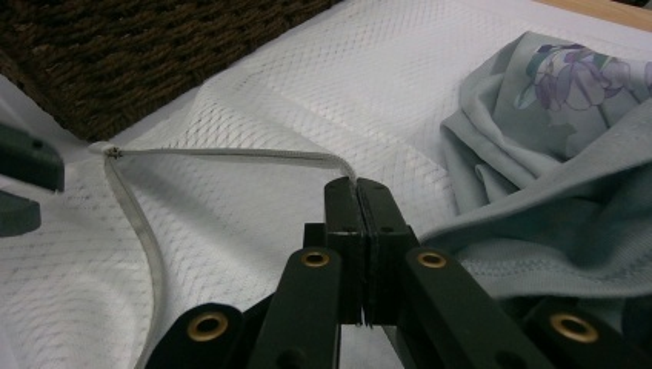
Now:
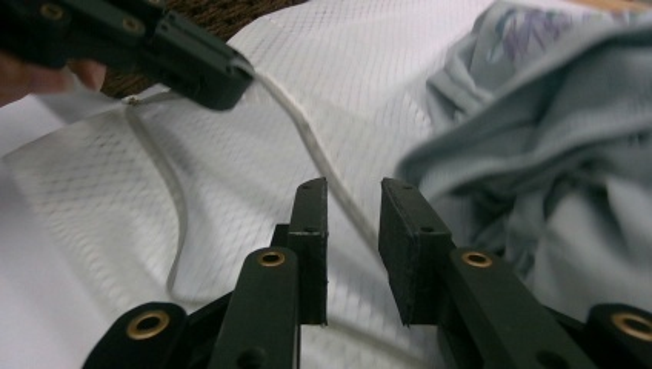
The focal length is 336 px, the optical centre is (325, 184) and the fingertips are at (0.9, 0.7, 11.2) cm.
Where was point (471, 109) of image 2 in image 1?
[498, 165]
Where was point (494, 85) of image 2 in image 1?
[524, 136]
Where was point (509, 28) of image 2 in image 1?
[544, 72]
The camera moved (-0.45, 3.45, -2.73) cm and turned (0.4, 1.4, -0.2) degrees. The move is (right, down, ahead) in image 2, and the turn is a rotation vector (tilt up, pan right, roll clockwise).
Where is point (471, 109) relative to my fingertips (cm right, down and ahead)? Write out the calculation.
Match in image 1: (498, 165)
Lens distortion: small
Corrected for the turn = (498, 165) rotated by (-0.4, -1.4, 0.2) degrees = (488, 168)
Shift in y = 168 - 109 = 59 px
Pixels from centre = 168 - 184 = -16 px
Depth = (focal length * move down - pixels from centre * move ahead) / shift = (336 * 3.45 - (-16) * (-2.73)) / 59 = (1159.2 - 43.68) / 59 = 1115.52 / 59 = 18.9 cm
Right of the camera = (x - centre x) * depth / focal length = (471 - 325) * 18.9 / 336 = 8.2 cm
Down from the camera = (y - centre y) * depth / focal length = (109 - 184) * 18.9 / 336 = -4.2 cm
Offset = (right, down, depth) - fingertips = (8.2, -4.2, 18.9) - (0.9, 0.7, 11.2) = (7.3, -4.9, 7.7) cm
Between the fingers? no
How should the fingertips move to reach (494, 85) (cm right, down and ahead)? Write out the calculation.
Match in image 1: (524, 136)
Lens distortion: small
Corrected for the turn = (524, 136) rotated by (-0.4, -1.4, 0.2) degrees = (513, 140)
Shift in y = 140 - 85 = 55 px
Pixels from centre = 140 - 184 = -44 px
Depth = (focal length * move down - pixels from centre * move ahead) / shift = (336 * 3.45 - (-44) * (-2.73)) / 55 = (1159.2 - 120.12) / 55 = 1039.08 / 55 = 18.9 cm
Right of the camera = (x - centre x) * depth / focal length = (494 - 325) * 18.9 / 336 = 9.5 cm
Down from the camera = (y - centre y) * depth / focal length = (85 - 184) * 18.9 / 336 = -5.6 cm
Offset = (right, down, depth) - fingertips = (9.5, -5.6, 18.9) - (0.9, 0.7, 11.2) = (8.6, -6.3, 7.7) cm
Between the fingers? no
